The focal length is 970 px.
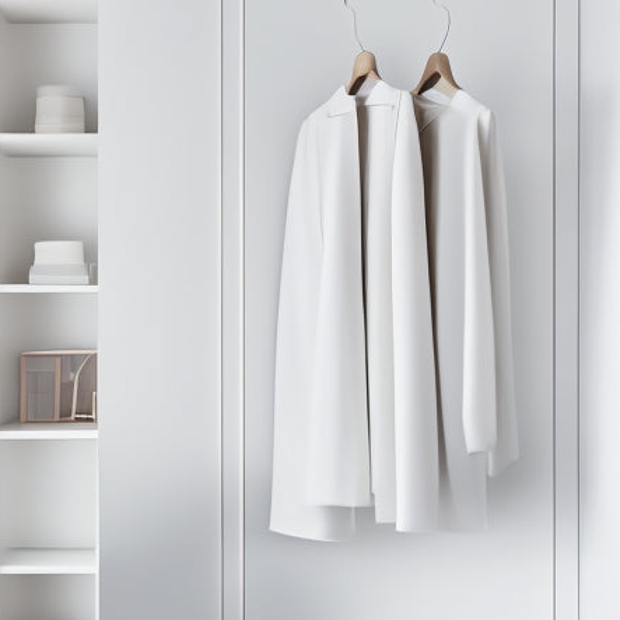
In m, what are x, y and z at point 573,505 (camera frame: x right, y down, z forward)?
(0.69, 0.51, 2.57)

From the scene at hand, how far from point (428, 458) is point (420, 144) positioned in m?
0.76

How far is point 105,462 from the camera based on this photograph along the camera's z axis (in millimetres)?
2495

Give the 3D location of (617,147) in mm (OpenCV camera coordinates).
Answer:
(705, -372, 2275)

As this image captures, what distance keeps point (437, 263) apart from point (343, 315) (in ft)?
0.86

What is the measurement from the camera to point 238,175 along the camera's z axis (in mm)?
2535

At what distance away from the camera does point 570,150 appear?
8.47 ft

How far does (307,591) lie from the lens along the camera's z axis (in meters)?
2.53

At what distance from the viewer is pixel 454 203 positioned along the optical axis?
231 centimetres

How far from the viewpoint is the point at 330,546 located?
8.32ft

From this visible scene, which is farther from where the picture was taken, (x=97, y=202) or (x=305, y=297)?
(x=97, y=202)

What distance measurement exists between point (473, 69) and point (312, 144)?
508 mm

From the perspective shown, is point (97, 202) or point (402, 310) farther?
point (97, 202)

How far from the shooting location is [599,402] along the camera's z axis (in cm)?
240

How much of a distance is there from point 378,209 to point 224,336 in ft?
1.77

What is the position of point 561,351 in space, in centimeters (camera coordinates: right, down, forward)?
(66, 11, 258)

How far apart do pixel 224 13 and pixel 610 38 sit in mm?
959

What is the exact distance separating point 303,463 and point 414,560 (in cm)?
45

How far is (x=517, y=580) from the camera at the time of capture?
8.40 ft

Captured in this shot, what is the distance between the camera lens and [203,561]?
8.21 ft
